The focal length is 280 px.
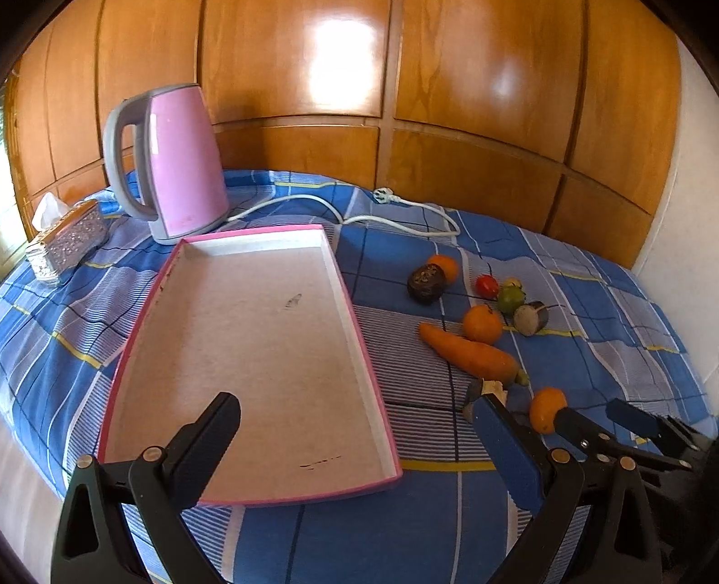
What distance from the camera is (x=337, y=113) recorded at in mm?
433

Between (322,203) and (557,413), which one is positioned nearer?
(557,413)

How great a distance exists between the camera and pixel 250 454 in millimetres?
143

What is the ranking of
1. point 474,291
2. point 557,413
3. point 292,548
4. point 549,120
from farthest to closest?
1. point 549,120
2. point 474,291
3. point 557,413
4. point 292,548

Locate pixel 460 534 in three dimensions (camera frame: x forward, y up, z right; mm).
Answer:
(110, -142, 61)

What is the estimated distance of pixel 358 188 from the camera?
1.592 ft

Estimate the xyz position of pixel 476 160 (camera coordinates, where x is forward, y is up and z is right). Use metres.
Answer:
(0.456, 0.254, 0.222)

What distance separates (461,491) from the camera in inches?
5.26

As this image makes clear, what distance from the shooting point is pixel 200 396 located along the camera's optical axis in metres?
0.168

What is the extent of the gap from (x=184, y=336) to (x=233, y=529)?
0.167m

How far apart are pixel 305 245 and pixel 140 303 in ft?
0.696

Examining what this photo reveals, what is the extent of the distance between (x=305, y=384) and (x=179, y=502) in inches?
5.65

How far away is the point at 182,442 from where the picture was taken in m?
0.063

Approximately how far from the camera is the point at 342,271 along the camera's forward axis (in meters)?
0.317

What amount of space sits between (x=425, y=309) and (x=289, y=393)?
160 millimetres

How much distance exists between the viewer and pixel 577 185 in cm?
43.5

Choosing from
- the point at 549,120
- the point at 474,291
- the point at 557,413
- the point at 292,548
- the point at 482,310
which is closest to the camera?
the point at 292,548

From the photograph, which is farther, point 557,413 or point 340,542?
point 557,413

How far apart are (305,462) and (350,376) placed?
7.3 cm

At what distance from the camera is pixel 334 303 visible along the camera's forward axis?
0.867 feet

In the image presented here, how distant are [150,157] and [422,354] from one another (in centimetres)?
40.6

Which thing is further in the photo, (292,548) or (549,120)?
(549,120)

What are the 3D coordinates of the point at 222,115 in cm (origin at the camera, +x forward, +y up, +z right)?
(43.0, 36.1, -27.2)
